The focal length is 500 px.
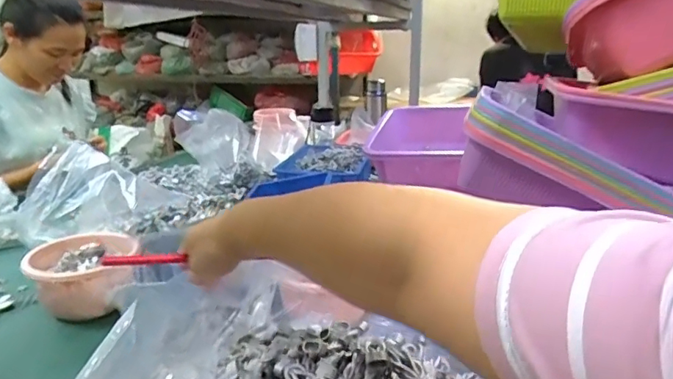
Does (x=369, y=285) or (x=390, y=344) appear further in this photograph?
(x=390, y=344)

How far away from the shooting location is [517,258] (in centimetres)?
21.1

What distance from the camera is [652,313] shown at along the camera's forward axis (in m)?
0.16

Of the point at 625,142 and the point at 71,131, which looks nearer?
the point at 625,142

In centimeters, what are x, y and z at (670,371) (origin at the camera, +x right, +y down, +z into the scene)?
(10.4, 5.6, 15.5)

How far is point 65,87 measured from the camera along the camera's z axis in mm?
1415

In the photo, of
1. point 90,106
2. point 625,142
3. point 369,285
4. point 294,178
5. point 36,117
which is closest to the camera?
point 369,285

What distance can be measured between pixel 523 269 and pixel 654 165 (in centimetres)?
34.8

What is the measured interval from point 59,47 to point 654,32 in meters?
1.26

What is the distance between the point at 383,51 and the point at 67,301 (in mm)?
2139

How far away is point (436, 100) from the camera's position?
8.351ft

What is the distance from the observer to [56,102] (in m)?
1.38

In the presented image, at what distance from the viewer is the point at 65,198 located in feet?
2.82

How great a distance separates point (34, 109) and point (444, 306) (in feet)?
4.58

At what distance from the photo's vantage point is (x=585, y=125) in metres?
0.48

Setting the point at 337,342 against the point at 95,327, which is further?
the point at 95,327

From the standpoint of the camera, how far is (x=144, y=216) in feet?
3.00

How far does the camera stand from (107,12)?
0.78 metres

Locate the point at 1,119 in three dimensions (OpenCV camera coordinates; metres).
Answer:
(-0.829, -0.173, 1.237)

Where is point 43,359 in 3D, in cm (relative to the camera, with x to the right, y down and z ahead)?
(-36.8, 21.4, 62.9)

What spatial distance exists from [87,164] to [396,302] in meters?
0.77

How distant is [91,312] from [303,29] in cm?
135.4

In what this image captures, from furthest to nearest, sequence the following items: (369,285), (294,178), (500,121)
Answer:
(294,178)
(500,121)
(369,285)
